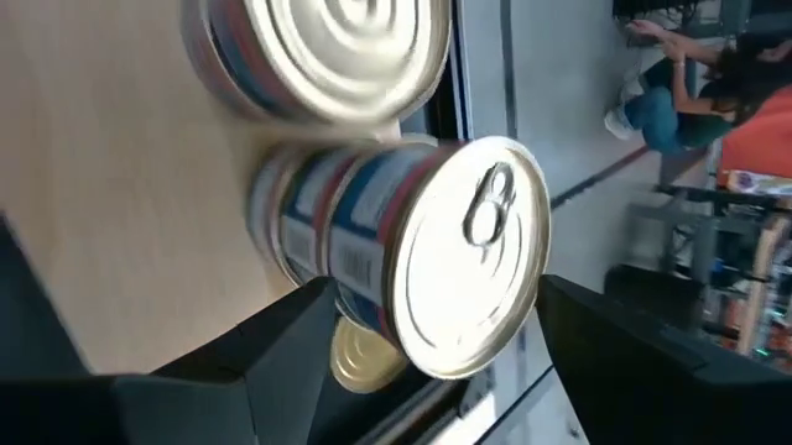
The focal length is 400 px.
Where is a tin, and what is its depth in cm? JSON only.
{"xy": [366, 362], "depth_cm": 30.7}
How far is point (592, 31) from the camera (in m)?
2.132
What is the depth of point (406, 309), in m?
0.128
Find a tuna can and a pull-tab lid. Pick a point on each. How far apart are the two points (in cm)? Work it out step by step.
Tuna can: at (438, 251), depth ≈ 13.4 cm
Pull-tab lid: at (472, 247), depth ≈ 14.5 cm
Offset across the image ≈ 1.3 cm
Depth offset = 14.5 − 13.4 = 1.1 cm
Distance = √(offset across the image² + depth offset²) = √(1.3² + 1.1²) = 1.7 cm
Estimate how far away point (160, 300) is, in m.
0.190
